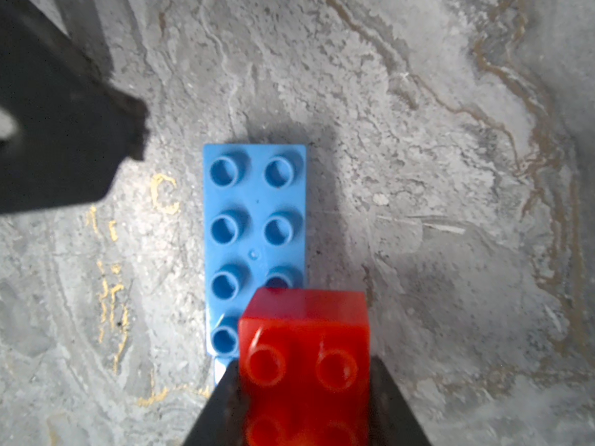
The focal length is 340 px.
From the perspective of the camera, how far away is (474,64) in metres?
0.11

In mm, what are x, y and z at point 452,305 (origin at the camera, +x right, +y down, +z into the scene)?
(56, 27, 126)

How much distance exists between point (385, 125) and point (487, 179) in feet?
0.13

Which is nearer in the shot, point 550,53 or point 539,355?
point 550,53

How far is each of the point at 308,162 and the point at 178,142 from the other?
0.05 meters

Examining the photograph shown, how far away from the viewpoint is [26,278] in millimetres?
134

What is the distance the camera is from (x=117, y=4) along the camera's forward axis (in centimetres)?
11.1

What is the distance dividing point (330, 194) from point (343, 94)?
32 millimetres

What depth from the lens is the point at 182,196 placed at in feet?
0.40

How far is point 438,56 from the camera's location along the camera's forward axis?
0.11 m

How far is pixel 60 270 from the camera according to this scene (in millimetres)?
132

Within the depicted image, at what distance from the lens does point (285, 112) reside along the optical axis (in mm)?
115

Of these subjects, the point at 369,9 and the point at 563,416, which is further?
the point at 563,416

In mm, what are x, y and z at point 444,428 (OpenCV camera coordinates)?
(56, 71, 136)

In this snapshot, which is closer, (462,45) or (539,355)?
(462,45)

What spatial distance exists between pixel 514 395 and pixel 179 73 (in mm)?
162

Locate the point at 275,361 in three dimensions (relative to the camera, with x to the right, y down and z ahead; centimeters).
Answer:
(-0.5, 2.9, 8.3)

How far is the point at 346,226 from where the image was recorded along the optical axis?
0.12 meters

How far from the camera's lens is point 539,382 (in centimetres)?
13.0

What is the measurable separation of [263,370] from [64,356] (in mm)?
101

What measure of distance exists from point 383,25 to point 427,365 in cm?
11.4
